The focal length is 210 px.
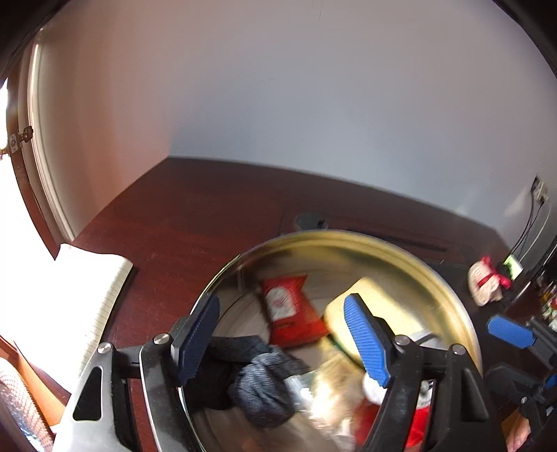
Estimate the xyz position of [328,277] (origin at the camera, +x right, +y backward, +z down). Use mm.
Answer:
(55, -236, 44)

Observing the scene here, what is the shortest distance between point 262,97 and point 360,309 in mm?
477

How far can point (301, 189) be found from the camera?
439 millimetres

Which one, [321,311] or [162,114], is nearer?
[321,311]

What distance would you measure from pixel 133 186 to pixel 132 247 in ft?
0.704

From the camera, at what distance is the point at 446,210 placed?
1.663 feet

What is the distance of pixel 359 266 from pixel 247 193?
258 mm

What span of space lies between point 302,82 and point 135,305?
0.502m

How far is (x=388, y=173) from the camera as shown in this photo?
0.481 meters

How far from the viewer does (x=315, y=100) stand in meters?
0.397

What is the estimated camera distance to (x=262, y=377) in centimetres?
11.8

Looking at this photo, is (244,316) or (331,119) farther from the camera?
(331,119)

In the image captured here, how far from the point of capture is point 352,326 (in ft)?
0.316

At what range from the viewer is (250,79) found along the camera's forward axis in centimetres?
37.7

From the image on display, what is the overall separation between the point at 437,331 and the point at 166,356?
25.0 cm

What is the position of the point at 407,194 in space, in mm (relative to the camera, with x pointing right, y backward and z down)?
(349, -506, -121)

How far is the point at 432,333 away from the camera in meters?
0.128

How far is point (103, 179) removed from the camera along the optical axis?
58.3 cm

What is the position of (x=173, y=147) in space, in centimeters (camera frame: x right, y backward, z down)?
(-29.7, -50.0, -25.2)

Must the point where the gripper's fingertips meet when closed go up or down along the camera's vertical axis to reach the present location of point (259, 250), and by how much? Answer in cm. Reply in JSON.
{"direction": "up", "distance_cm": 2.3}

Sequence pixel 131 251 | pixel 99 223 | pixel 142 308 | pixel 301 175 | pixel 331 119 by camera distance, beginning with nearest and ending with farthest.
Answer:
pixel 142 308 < pixel 131 251 < pixel 99 223 < pixel 331 119 < pixel 301 175

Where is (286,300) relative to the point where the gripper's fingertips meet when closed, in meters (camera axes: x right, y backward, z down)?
(0.006, -0.064, 0.024)

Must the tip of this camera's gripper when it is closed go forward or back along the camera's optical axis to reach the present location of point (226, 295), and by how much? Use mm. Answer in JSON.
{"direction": "forward", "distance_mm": 59}

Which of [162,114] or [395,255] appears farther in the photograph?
[162,114]

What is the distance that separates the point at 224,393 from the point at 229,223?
0.804 feet

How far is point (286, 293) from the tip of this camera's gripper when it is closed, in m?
0.071

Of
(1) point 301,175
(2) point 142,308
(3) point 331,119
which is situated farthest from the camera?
(1) point 301,175
